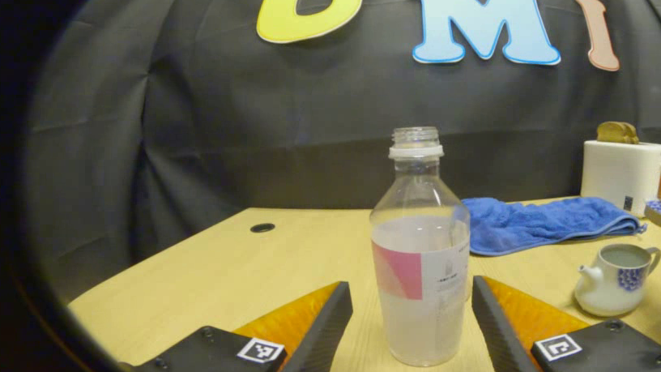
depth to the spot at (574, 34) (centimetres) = 30.7
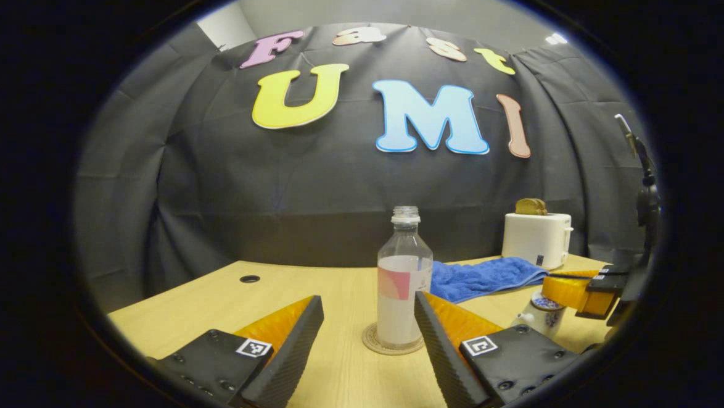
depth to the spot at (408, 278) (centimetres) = 19.6
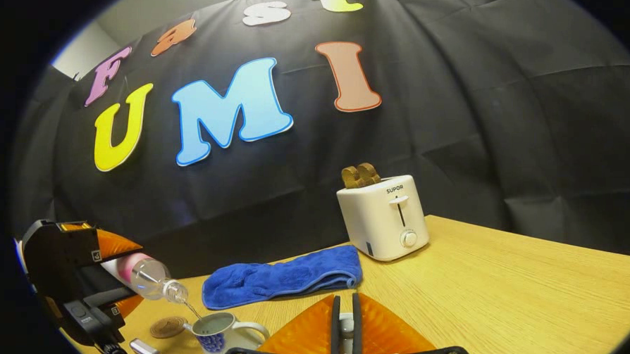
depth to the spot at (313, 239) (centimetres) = 61.5
